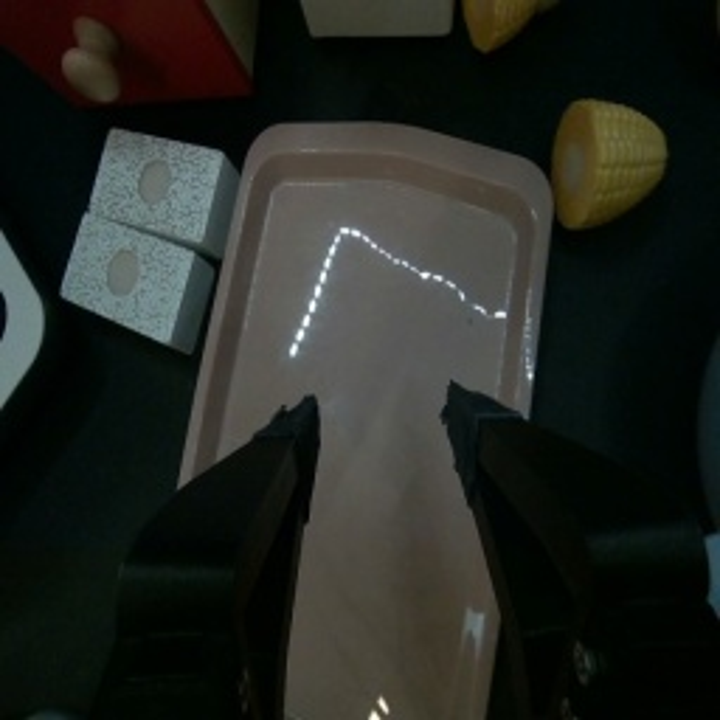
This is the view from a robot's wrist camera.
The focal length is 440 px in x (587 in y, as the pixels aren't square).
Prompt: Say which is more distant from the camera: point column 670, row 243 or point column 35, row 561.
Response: Point column 35, row 561

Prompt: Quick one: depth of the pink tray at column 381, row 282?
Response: Approx. 22.8 cm

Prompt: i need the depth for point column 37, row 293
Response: Approx. 24.7 cm

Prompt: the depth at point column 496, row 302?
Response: Approx. 21.2 cm

